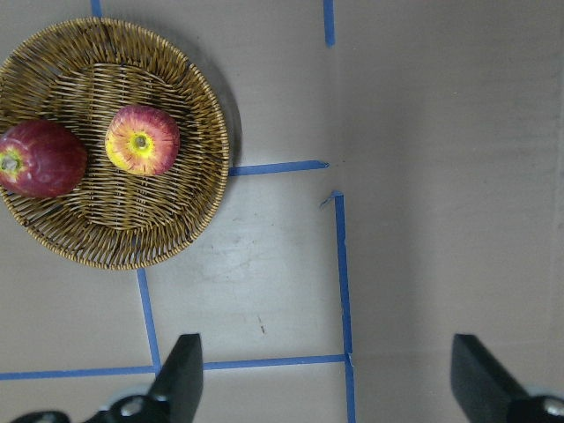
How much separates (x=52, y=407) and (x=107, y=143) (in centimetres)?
39.8

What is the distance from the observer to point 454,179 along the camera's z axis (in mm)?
456

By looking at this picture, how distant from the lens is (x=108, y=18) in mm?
395

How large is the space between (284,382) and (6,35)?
511mm

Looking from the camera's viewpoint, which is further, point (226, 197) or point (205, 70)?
point (226, 197)

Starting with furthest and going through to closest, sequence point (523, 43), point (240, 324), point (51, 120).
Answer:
point (240, 324), point (51, 120), point (523, 43)

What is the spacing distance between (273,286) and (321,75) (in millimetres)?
248

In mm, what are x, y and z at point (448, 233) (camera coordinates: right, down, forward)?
(183, 26, 473)

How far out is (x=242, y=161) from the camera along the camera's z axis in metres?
0.458

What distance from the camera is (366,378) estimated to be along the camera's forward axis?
52.7 cm

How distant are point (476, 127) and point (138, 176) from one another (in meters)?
0.373

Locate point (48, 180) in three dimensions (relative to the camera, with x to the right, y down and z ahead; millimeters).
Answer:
(-236, -30, 401)

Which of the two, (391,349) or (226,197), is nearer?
(226,197)

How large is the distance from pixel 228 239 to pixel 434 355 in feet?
0.969

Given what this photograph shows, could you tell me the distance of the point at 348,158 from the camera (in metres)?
0.453

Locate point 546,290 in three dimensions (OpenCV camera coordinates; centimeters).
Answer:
(30.6, 9.4, 48.8)

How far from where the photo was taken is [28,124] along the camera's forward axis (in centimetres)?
39.8

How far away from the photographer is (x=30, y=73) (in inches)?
16.67

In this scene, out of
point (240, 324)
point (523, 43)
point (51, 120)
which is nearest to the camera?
point (523, 43)

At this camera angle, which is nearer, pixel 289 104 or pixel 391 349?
pixel 289 104

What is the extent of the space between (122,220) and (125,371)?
0.208 metres

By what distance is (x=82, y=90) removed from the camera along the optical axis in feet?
1.434

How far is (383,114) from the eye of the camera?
0.439 metres
